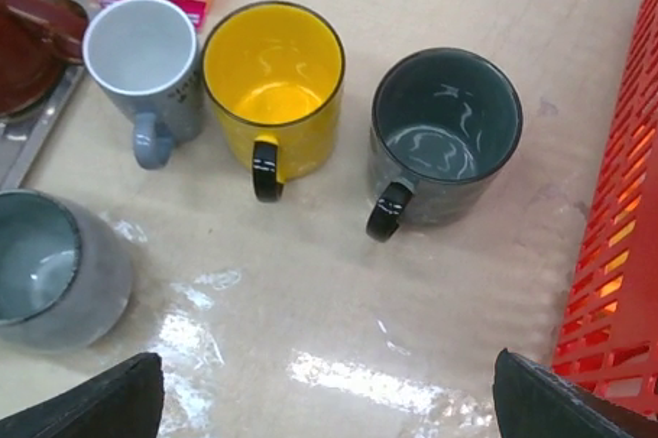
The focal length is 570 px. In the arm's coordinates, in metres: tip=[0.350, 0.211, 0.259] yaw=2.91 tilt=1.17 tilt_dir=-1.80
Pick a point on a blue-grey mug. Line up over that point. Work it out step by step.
Blue-grey mug: at (142, 57)
Spot straight below the gripper: (334, 430)
Offset right in the image ≈ -0.118 m
Offset up in the image ≈ 0.219 m
Image right, in the arm's axes = (cos(yaw), sin(yaw)) = (cos(2.91), sin(2.91)) = (-0.973, 0.230)
Image up, in the arm's axes = (-sin(yaw), cos(yaw)) = (-0.230, -0.973)
Move = offset right · image right + offset up · image up = -0.118 · (-0.973, 0.230) + 0.219 · (-0.230, -0.973) = (0.064, -0.240) m
New position = tip + move = (0.350, 0.211) + (0.064, -0.240) = (0.414, -0.029) m
Length of the move = √(0.064² + (-0.240)²) = 0.248 m
Already lined up (within 0.02 m)? 0.248 ≥ 0.02, so no
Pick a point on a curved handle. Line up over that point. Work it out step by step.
Curved handle: at (383, 223)
Spot straight below the gripper: (334, 430)
Offset right in the image ≈ 0.030 m
Offset up in the image ≈ 0.114 m
Image right, in the arm's axes = (cos(yaw), sin(yaw)) = (cos(2.91), sin(2.91)) = (-0.973, 0.230)
Image up, in the arm's axes = (-sin(yaw), cos(yaw)) = (-0.230, -0.973)
Move = offset right · image right + offset up · image up = 0.030 · (-0.973, 0.230) + 0.114 · (-0.230, -0.973) = (-0.055, -0.104) m
New position = tip + move = (0.350, 0.211) + (-0.055, -0.104) = (0.295, 0.107) m
Length of the move = √((-0.055)² + (-0.104)²) = 0.118 m
Already lined up (within 0.02 m)? 0.118 ≥ 0.02, so no
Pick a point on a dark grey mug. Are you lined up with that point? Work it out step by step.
Dark grey mug: at (447, 114)
Spot straight below the gripper: (334, 430)
Offset right in the image ≈ 0.080 m
Offset up in the image ≈ 0.211 m
Image right, in the arm's axes = (cos(yaw), sin(yaw)) = (cos(2.91), sin(2.91)) = (-0.973, 0.230)
Image up, in the arm's axes = (-sin(yaw), cos(yaw)) = (-0.230, -0.973)
Move = offset right · image right + offset up · image up = 0.080 · (-0.973, 0.230) + 0.211 · (-0.230, -0.973) = (-0.126, -0.187) m
New position = tip + move = (0.350, 0.211) + (-0.126, -0.187) = (0.224, 0.024) m
Length of the move = √((-0.126)² + (-0.187)²) = 0.225 m
Lined up (within 0.02 m)? 0.225 ≥ 0.02, so no
